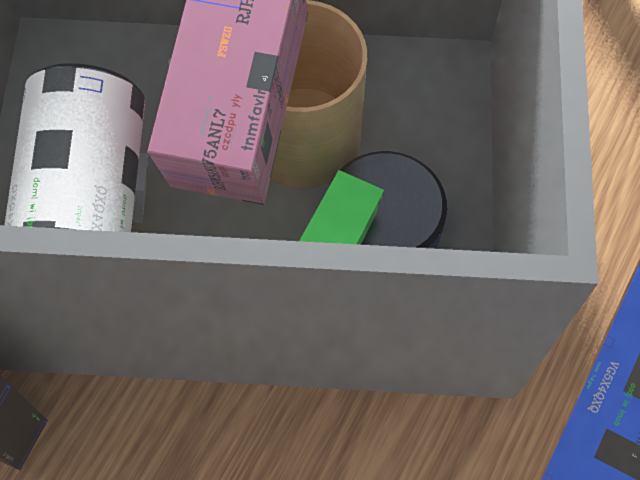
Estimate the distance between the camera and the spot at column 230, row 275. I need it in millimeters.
501
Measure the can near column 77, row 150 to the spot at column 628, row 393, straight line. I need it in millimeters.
1134
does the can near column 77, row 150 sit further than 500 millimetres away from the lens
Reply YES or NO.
YES
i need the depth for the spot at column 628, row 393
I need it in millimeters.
1508
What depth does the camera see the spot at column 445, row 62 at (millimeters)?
787
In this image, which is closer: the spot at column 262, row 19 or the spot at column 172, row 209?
spot at column 262, row 19
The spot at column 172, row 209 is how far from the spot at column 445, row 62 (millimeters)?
241
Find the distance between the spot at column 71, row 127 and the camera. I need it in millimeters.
592
